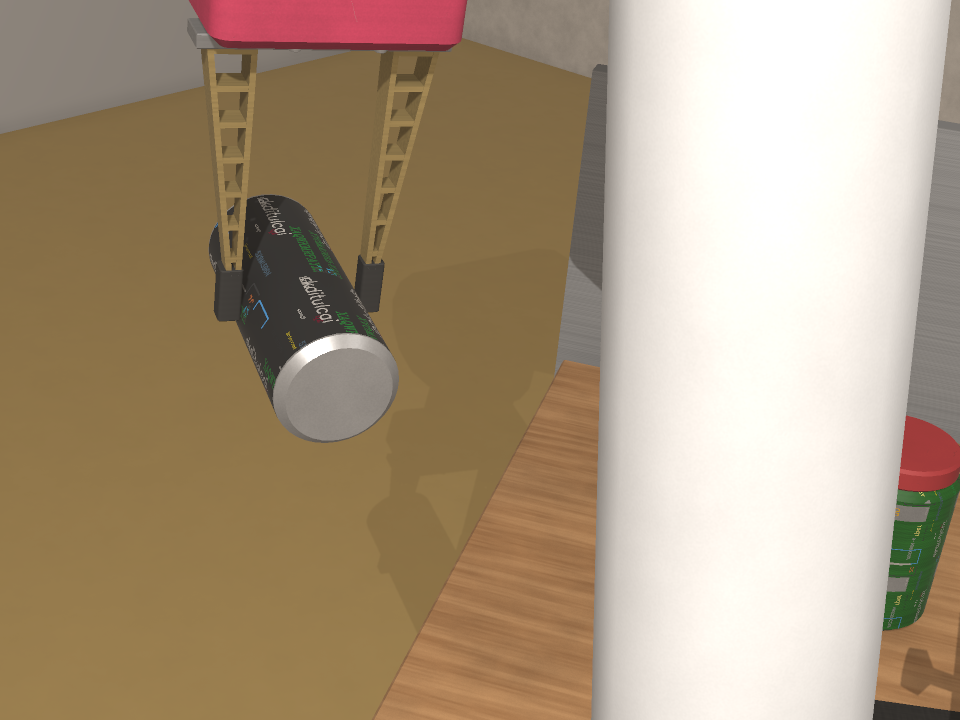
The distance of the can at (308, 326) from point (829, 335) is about 27 centimeters.
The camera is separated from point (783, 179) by 32 centimeters.
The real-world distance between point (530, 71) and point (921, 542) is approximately 353 centimeters.
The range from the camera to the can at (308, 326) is 56 centimeters.
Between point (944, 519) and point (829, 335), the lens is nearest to point (829, 335).
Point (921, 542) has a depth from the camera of 87 centimeters.
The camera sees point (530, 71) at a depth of 426 centimeters.
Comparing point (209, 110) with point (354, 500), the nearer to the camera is point (209, 110).
